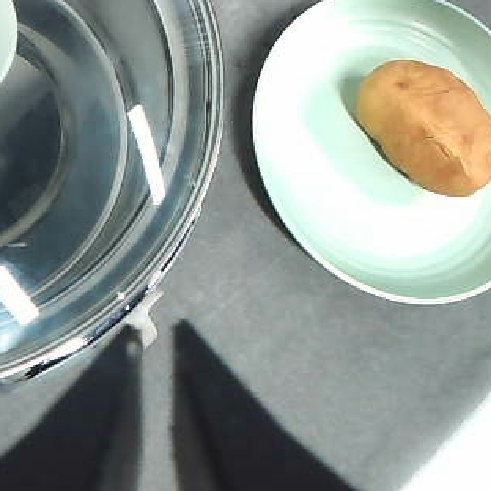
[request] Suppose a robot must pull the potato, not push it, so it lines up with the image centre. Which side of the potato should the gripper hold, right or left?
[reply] Left.
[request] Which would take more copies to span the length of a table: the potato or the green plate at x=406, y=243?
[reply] The potato.
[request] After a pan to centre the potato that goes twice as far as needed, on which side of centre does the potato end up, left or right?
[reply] Left.
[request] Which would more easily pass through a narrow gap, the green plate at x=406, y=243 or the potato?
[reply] The potato.
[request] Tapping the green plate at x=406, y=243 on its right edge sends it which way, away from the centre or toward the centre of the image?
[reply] Toward the centre.
